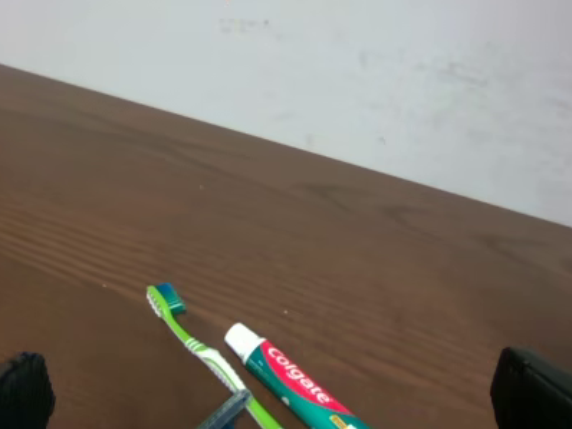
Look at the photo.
To keep clear of the toothpaste tube, should the operator jog the gripper to the left or right, as seen in the camera image? Answer: left
After giving the photo a quarter turn to the right, is the gripper above or below the toothpaste tube? Answer: above
